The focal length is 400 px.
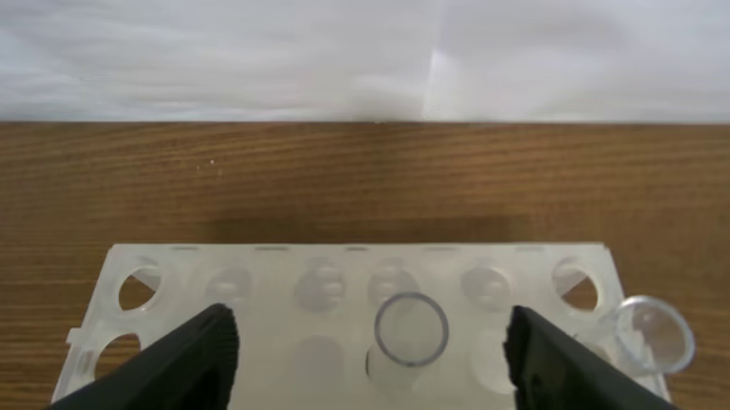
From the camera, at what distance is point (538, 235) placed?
0.803 feet

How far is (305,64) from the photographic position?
9.98 inches

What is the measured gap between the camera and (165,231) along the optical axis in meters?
0.25

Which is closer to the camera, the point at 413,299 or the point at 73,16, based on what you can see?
the point at 413,299

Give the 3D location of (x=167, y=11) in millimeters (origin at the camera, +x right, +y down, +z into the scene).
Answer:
(-111, -109, 224)

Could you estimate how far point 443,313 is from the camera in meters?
0.13

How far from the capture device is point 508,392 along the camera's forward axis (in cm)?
12.2

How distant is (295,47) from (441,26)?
0.288 ft

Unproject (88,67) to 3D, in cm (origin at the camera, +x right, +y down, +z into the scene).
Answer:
(-18.2, -9.0, 26.2)

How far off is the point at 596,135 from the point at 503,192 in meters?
0.09

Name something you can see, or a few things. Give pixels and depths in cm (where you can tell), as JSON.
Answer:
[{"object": "white test tube rack", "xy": [346, 319], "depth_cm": 13.3}, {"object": "clear tube", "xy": [411, 328]}]

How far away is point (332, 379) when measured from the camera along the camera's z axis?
0.12 metres

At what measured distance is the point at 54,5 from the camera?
22.3cm

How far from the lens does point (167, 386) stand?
6.7 cm

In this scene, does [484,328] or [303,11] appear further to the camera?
[303,11]

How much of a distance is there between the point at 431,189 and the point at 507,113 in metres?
0.09

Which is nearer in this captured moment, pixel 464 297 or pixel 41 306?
pixel 464 297

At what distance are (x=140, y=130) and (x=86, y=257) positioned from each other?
0.335ft
